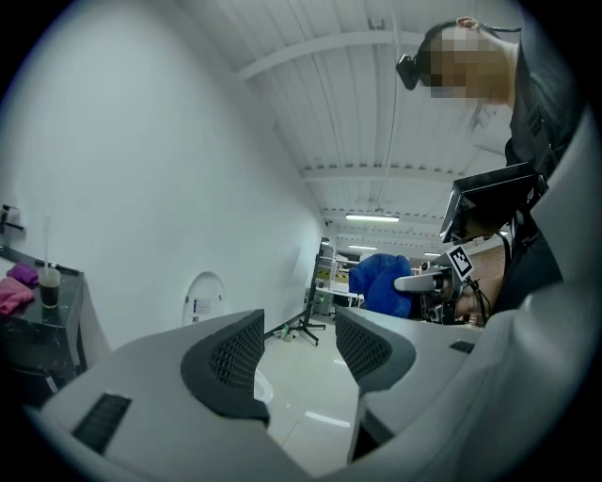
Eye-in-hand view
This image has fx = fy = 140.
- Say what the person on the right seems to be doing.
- They seem to be handling a blue cloth-like item with a hand-held gripper device, though the exact goal isn't clear.
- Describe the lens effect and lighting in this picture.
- It's a wide fisheye view with dark corners, lit by cool indoor light.
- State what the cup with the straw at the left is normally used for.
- Holding a drink
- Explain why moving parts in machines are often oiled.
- Oil reduces friction, so the parts wear less and stay cooler.
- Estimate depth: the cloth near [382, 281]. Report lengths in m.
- 0.21 meters
